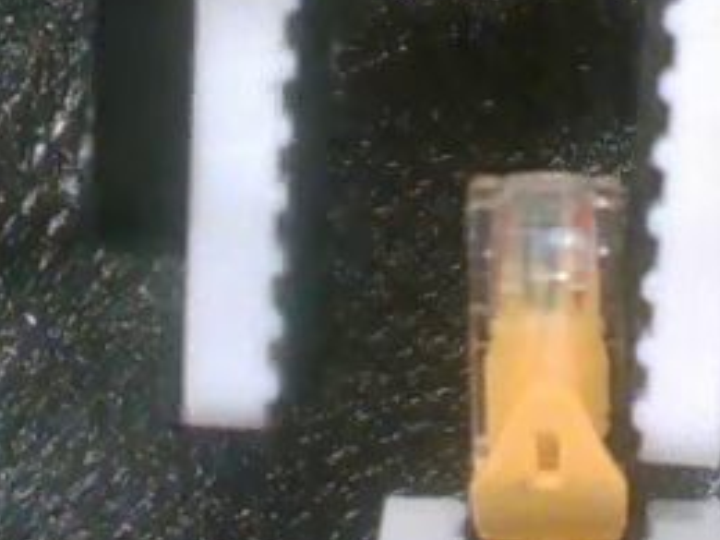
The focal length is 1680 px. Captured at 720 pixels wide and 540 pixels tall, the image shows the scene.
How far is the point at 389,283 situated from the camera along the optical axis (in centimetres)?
41.5

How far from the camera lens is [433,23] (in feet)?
1.37

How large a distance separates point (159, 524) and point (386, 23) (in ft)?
0.44

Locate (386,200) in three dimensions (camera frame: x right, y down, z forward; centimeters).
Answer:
(0.6, -1.7, 41.7)

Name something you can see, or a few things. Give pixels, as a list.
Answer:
- cable (546, 474)

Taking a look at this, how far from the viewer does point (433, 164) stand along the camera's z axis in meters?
0.42

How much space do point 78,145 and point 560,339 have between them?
0.32 m

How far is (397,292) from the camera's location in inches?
16.34

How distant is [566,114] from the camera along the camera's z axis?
0.41 m

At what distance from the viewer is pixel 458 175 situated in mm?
415

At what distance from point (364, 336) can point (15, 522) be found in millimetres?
95

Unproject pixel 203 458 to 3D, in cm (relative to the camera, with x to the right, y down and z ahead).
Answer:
(-3.7, 4.5, 42.0)

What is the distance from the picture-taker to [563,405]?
0.12 m

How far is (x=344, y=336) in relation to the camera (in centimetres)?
41.6

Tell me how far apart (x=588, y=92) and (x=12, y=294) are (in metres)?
0.15
